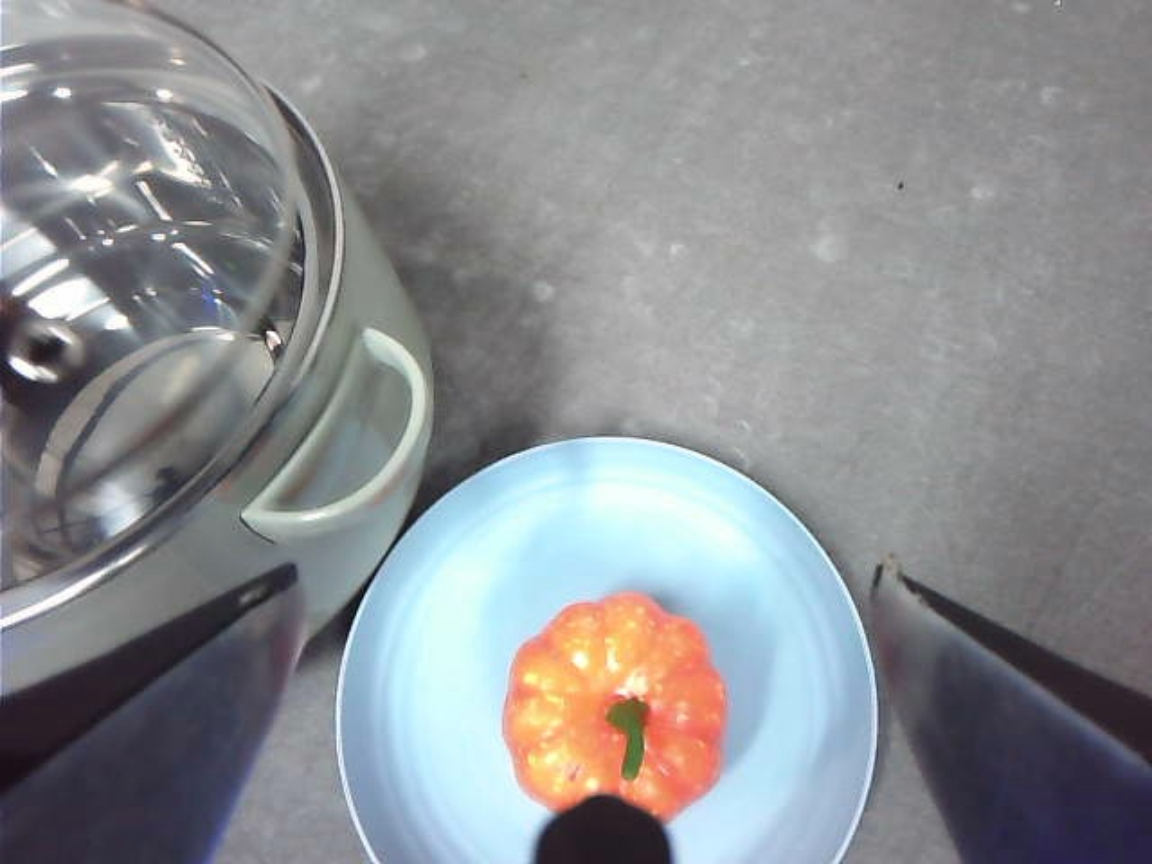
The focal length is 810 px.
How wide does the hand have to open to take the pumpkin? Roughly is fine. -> 74 mm
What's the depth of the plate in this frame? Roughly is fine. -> 341 mm
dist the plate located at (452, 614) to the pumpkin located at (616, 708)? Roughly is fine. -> 100 mm
